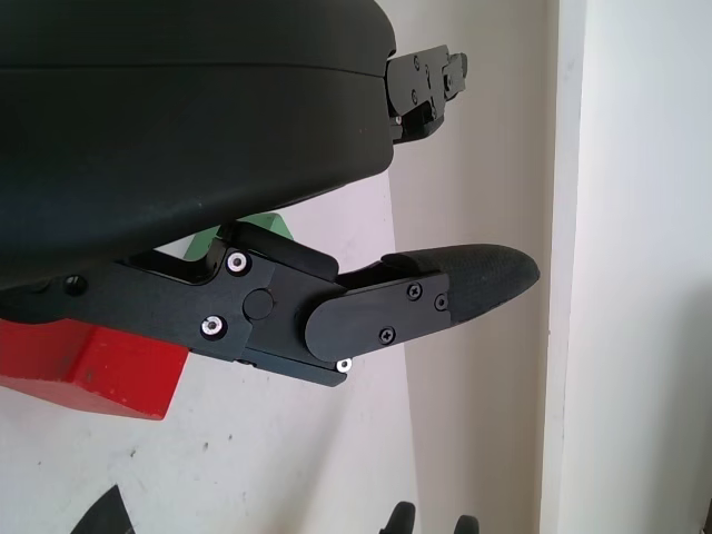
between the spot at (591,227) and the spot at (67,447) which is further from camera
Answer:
the spot at (591,227)
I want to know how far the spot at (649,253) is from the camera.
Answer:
about 51.7 cm
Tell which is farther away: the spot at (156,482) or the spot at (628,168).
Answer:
the spot at (628,168)
